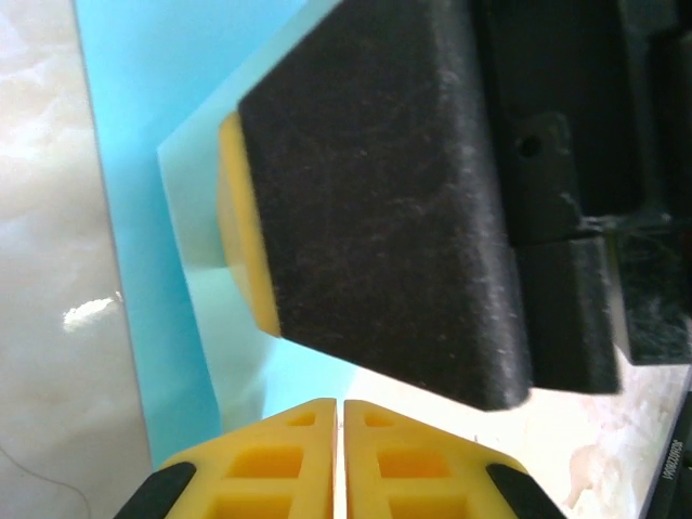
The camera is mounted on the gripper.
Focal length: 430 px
Depth reading at pixel (671,468) in centimetres? -> That's 30.3 centimeters.
How far into the scene is pixel (140,379), counting from the camera in centimetres? -> 9.9 centimeters from the camera.
What's the camera depth reading for pixel (292,179) in centimetres? -> Its depth is about 6.2 centimeters.
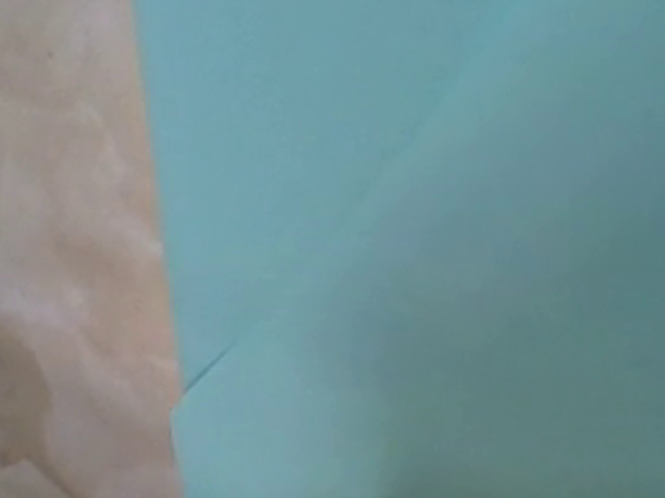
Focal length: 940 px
Depth reading at pixel (241,246) in centimetres? -> That's 9.1 centimeters.
How far into the scene is pixel (1,430), counting from the camera in centimetres? -> 15.0 centimeters from the camera.
What's the camera depth reading for pixel (137,132) in centimetres? -> Its depth is about 10.1 centimeters.
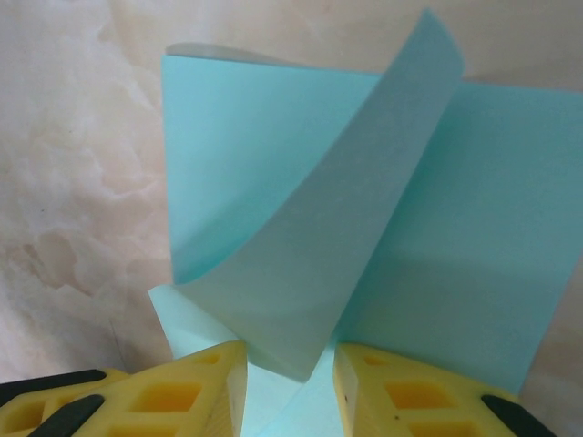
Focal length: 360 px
Depth reading at pixel (89,400) in centimetres? -> That's 6.2 centimeters.
How far into the scene is pixel (312,125), counting from the camera in centimetres? -> 7.6 centimeters from the camera.
What's the camera depth reading for pixel (160,325) in centimetres? -> Its depth is about 12.5 centimeters.
